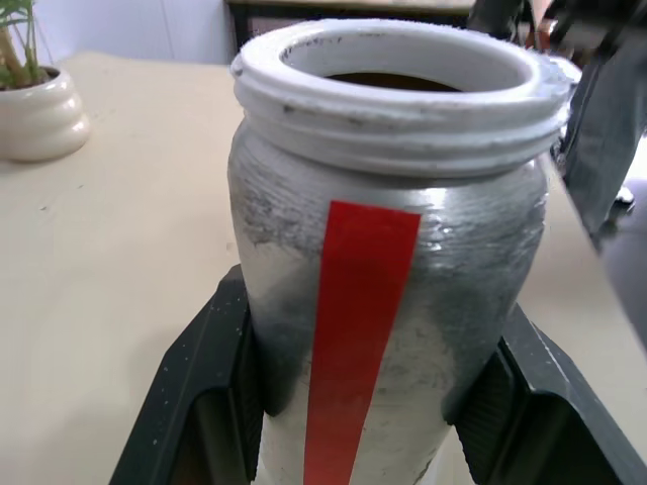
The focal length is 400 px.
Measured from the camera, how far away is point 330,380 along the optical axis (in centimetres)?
6.0

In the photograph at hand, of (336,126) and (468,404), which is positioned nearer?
(336,126)

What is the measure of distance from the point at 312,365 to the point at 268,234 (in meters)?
0.021

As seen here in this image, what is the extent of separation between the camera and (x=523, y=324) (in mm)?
68

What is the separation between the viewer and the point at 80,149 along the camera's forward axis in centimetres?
47.5

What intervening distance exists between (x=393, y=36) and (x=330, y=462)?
75mm

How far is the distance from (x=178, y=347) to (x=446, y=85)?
0.060 metres

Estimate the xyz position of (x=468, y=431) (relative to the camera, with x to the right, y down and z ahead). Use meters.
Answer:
(0.026, 0.035, 0.073)

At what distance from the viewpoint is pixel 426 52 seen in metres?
0.065

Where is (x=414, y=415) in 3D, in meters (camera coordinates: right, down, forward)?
(0.014, 0.028, 0.065)

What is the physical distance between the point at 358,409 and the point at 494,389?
2.2 cm

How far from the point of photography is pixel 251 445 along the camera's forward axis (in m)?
0.070

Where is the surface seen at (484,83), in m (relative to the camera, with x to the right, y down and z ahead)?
(0.024, -0.024, 0.062)

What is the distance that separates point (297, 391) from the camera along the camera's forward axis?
0.212 ft

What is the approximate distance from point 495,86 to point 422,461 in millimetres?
71

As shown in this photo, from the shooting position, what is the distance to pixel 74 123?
46.3cm

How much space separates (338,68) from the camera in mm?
66

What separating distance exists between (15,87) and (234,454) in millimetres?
524

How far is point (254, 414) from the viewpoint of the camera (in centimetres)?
7.0
